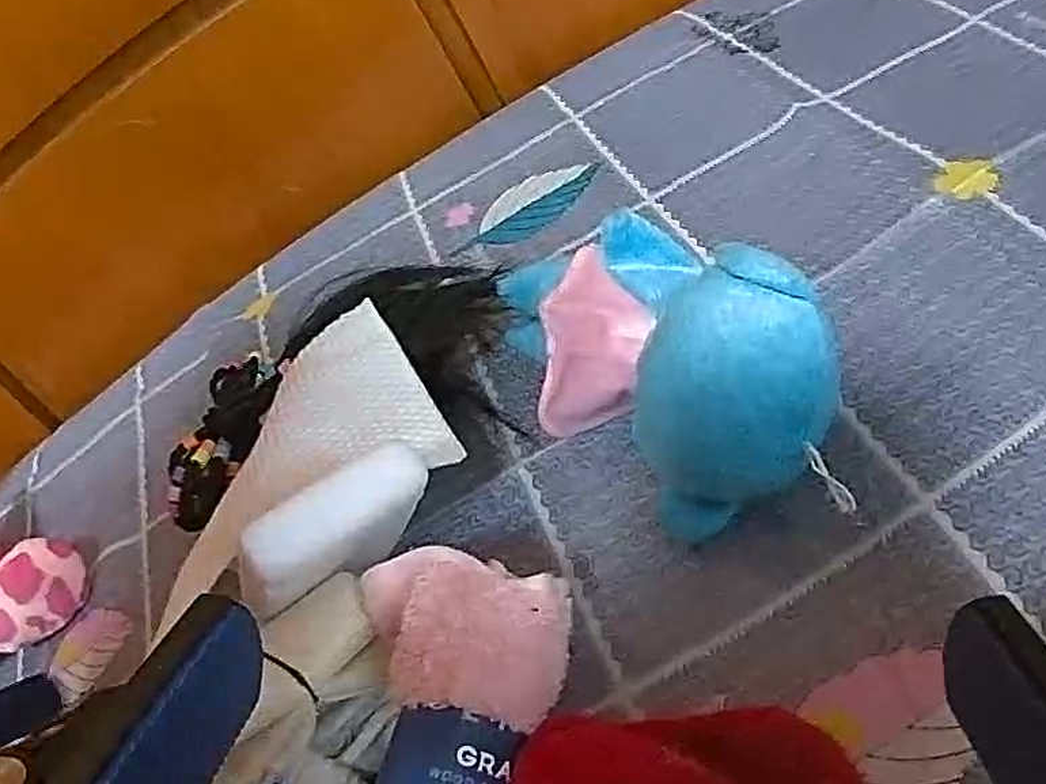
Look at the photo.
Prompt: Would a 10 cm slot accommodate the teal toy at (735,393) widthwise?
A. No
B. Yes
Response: B

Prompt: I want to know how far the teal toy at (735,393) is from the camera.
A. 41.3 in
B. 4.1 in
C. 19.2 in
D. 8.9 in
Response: D

